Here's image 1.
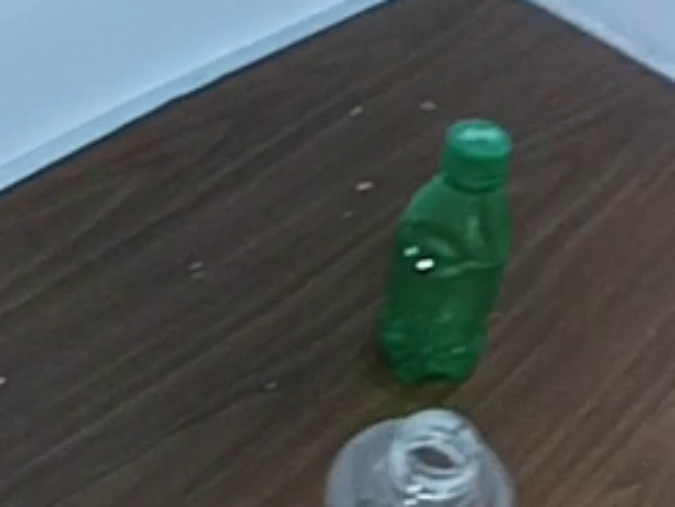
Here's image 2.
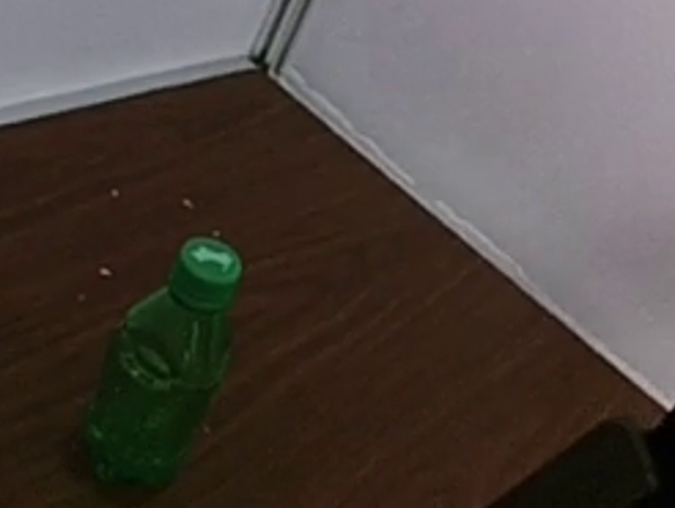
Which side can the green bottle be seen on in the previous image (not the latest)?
right

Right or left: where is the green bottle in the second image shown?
left

